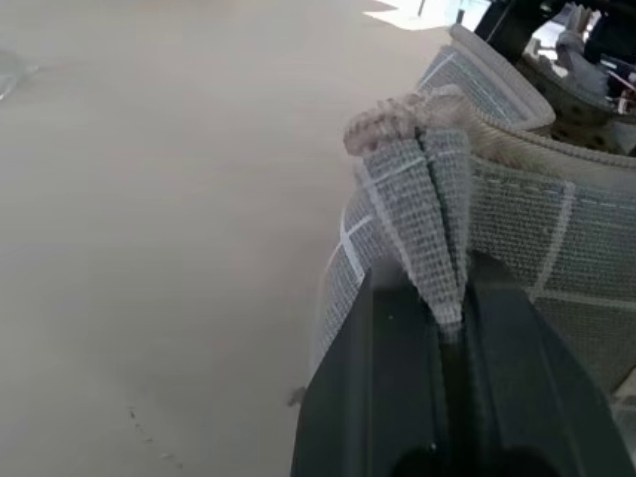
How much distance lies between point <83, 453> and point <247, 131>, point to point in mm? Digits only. 179
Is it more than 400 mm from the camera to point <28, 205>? no
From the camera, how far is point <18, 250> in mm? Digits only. 169
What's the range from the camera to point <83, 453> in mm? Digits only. 118
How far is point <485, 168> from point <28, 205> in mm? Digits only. 152
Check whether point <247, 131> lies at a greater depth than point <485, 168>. yes
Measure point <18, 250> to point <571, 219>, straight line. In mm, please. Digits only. 145
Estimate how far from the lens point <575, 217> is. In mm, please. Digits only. 95
